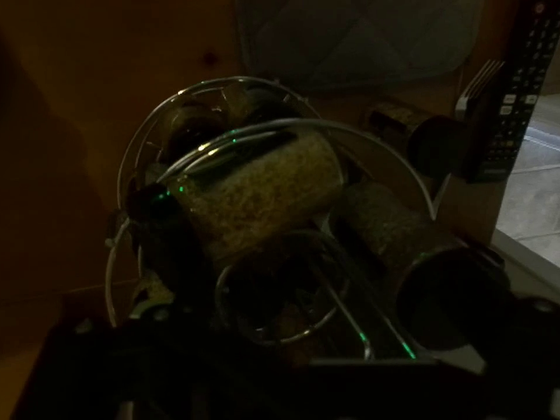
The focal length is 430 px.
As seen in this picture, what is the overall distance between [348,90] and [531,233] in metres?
1.709

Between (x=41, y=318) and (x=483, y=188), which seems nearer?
(x=41, y=318)

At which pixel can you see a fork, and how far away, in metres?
(479, 87), 0.406 metres

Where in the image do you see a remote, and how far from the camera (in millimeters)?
(523, 94), 403 millimeters

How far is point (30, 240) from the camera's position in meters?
0.345

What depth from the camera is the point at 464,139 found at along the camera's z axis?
1.067 ft

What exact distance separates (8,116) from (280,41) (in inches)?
8.32

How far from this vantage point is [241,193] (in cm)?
18.5

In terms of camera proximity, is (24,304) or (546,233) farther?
(546,233)

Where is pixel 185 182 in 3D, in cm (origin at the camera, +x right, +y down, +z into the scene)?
(-4.1, -1.2, 18.3)

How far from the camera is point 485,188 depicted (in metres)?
0.470

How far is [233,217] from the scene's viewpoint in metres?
0.183

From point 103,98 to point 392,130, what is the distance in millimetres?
226

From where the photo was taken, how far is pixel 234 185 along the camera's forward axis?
7.26 inches

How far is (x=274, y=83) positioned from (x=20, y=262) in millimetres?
262

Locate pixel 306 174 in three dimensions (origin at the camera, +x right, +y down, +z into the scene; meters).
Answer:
(0.012, -0.016, 0.193)

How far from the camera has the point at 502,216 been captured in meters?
1.706

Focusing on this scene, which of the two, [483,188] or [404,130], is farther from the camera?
[483,188]

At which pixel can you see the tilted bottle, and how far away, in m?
[263, 192], 0.187 m

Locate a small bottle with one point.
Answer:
(412, 131)

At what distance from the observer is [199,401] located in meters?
0.098

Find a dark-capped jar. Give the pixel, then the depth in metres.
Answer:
(444, 291), 0.159 metres
